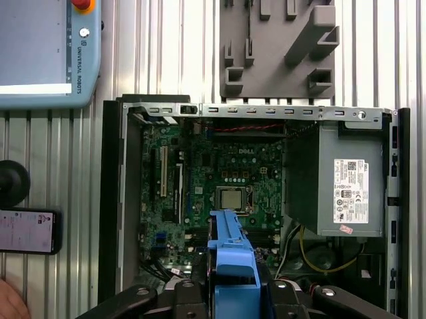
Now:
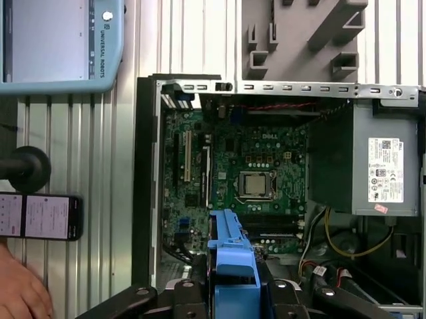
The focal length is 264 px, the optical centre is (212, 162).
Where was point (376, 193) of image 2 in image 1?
[341, 213]
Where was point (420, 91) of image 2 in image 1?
[384, 113]
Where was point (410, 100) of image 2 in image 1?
[374, 122]
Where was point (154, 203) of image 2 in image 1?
[121, 223]
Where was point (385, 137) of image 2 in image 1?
[350, 159]
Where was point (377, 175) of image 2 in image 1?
[343, 196]
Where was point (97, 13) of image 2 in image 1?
[74, 29]
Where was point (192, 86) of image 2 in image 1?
[158, 109]
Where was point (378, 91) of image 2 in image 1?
[342, 113]
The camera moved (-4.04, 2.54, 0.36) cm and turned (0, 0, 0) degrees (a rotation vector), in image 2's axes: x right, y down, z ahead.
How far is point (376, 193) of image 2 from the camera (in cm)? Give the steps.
In image 1: (341, 213)
Lens distortion: small
Without the rotation = (341, 213) rotated by (0, 0, 0) degrees = (341, 213)
Disparity in x = 341 - 376 = -35 px
Pixels from centre = 341 - 212 = 129 px
Depth = (focal length * move right - pixels from centre * move ahead) / disparity = (264 * (-4.04) - 129 * 0.36) / (-35) = (-1066.56 - 46.44) / (-35) = -1113 / (-35) = 31.8 cm
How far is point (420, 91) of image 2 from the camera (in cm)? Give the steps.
In image 1: (384, 113)
Lens distortion: small
Without the rotation = (384, 113) rotated by (0, 0, 0) degrees = (384, 113)
Disparity in x = 384 - 420 = -36 px
Pixels from centre = 384 - 212 = 172 px
Depth = (focal length * move right - pixels from centre * move ahead) / disparity = (264 * (-4.04) - 172 * 0.36) / (-36) = (-1066.56 - 61.92) / (-36) = -1128.48 / (-36) = 31.3 cm
